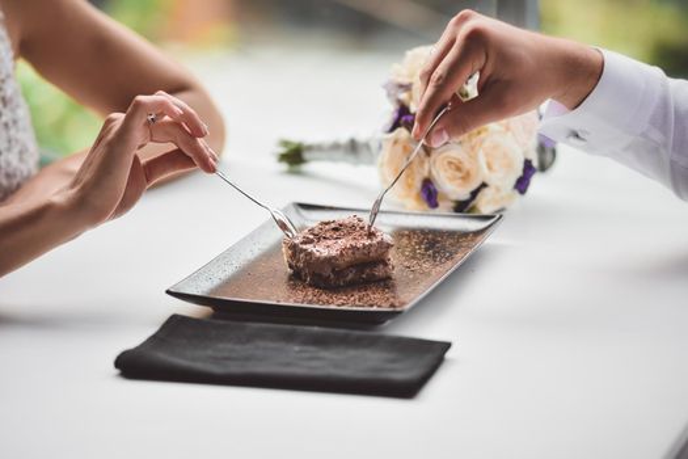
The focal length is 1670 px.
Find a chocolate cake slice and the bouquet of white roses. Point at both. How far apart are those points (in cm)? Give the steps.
Chocolate cake slice: at (340, 253), depth: about 124.1 cm
Bouquet of white roses: at (442, 167), depth: about 146.1 cm
Difference across the image: about 11.5 cm
Depth difference = 146.1 - 124.1 = 22.0 cm
Distance = sqrt(difference across the image^2 + depth difference^2) = sqrt(11.5^2 + 22.0^2) = 24.8 cm
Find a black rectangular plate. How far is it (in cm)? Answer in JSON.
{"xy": [366, 303], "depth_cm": 121.9}
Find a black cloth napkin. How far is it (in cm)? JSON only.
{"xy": [283, 357], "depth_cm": 113.2}
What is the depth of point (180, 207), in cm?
153.3
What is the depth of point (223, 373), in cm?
111.5
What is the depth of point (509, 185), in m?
1.470
